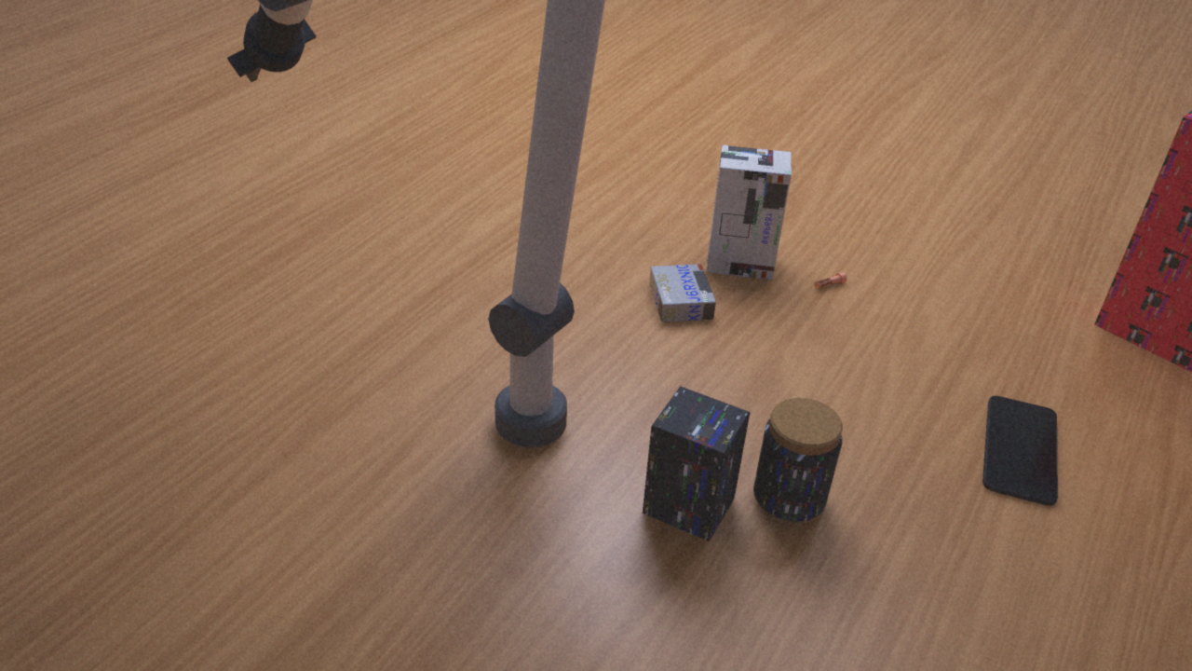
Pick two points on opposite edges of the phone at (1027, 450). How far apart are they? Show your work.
Physical size ≈ 8.1 cm
Opposite edges: (984, 448), (1057, 453)
Apparent size = √((1057 - 984)² + (453 - 448)²) = 73 px
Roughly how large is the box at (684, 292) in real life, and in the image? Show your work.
Physical size ≈ 7.5 cm
Opposite edges: (652, 294), (710, 291)
Apparent size = √((710 - 652)² + (294 - 291)²) = 58 px
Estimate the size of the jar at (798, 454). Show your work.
Physical size ≈ 12.6 cm
Opposite edges: (783, 518), (812, 398)
Apparent size = √((812 - 783)² + (518 - 398)²) = 123 px
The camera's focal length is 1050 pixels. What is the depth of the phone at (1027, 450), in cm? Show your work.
Depth = focal length · physical size / apparent size = 1050 · 8.1 / 73 = 116.5 cm
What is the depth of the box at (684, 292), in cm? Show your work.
Depth = focal length · physical size / apparent size = 1050 · 7.5 / 58 = 135.8 cm
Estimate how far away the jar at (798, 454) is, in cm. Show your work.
Depth = focal length · physical size / apparent size = 1050 · 12.6 / 123 = 107.6 cm
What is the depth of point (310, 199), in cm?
153.7
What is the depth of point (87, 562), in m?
1.01
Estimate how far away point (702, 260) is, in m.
1.46
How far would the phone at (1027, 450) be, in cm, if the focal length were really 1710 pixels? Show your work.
Depth = focal length · physical size / apparent size = 1710 · 8.1 / 73 = 189.7 cm
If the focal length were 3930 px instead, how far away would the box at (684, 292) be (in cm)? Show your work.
Depth = focal length · physical size / apparent size = 3930 · 7.5 / 58 = 508.2 cm
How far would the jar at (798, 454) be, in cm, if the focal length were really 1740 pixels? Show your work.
Depth = focal length · physical size / apparent size = 1740 · 12.6 / 123 = 178.2 cm
